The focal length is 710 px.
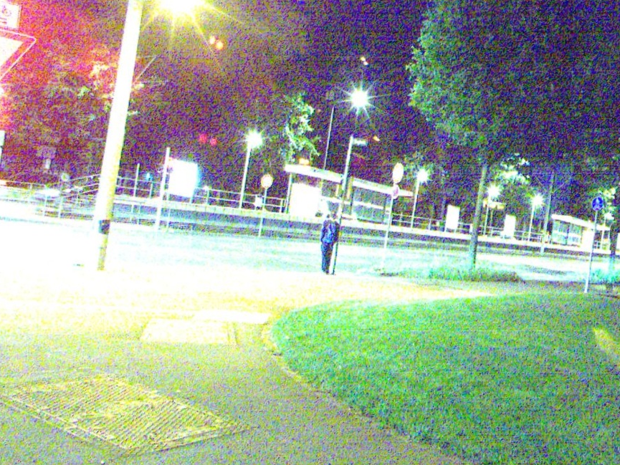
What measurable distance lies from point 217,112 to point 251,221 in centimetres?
1547

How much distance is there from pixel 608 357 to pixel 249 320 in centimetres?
495

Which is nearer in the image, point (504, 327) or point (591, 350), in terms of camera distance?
point (591, 350)

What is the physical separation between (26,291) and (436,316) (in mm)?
5692

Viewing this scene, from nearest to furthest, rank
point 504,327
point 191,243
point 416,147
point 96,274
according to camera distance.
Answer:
point 504,327 < point 96,274 < point 191,243 < point 416,147

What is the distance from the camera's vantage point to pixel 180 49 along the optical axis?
7430cm

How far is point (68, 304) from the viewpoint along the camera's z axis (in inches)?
393

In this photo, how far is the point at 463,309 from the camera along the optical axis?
887cm

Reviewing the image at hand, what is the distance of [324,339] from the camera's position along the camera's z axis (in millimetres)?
7808

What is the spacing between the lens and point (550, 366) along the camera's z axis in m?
5.91

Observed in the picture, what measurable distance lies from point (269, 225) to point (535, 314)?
3742 centimetres

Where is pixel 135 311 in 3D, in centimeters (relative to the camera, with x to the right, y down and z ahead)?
(-217, 97, 974)

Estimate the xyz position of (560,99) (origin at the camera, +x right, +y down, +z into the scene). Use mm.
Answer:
(7993, -4164, 21747)

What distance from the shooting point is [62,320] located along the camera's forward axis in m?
8.53

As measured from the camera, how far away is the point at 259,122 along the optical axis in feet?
185

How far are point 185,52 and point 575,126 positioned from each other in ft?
188

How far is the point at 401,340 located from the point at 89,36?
4618 centimetres

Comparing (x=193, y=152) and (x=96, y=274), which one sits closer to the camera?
(x=96, y=274)

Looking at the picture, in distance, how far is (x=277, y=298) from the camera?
12131 millimetres

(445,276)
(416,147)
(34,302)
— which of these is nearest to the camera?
(34,302)

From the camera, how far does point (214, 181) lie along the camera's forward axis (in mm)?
68209

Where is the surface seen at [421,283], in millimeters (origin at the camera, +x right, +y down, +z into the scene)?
(3071, 1354, 19338)

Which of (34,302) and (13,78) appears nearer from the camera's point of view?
(34,302)
